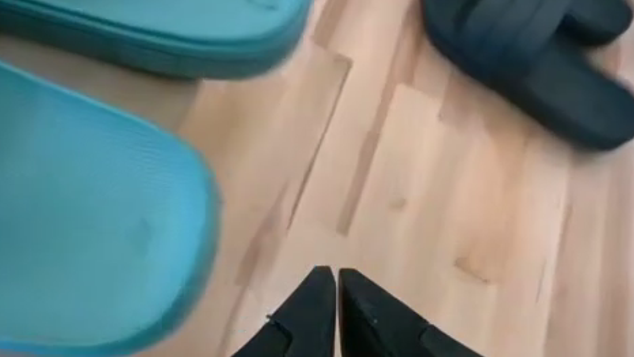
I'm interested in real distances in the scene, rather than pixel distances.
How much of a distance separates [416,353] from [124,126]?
0.117m

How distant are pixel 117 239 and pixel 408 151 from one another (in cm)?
33.2

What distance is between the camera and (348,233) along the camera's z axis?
0.369 meters

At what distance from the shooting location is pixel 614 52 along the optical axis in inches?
21.62

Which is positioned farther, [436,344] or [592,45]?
[592,45]

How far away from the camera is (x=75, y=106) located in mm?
140

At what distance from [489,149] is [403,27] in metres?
0.159

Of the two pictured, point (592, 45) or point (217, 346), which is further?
point (592, 45)

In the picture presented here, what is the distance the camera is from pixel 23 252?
121mm

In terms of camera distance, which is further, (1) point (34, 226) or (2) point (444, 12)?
(2) point (444, 12)

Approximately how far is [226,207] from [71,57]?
18.7 cm

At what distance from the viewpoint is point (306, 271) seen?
0.345 meters

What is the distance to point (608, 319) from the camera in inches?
16.09

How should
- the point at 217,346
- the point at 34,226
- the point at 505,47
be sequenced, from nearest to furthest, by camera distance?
the point at 34,226 < the point at 217,346 < the point at 505,47

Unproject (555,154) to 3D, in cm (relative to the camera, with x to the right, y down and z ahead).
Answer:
(25.0, -2.4, 47.5)

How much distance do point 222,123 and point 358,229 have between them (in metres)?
0.147

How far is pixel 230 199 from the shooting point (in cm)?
35.2

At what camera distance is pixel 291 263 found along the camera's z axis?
1.128ft

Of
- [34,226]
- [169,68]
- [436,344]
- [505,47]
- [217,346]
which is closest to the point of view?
[436,344]

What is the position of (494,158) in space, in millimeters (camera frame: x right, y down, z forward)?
(176, -19, 449)

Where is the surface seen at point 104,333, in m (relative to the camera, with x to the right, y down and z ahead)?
(-0.059, 0.042, 0.115)

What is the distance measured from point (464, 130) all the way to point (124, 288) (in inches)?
15.63

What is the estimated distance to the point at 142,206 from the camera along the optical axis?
0.433 ft
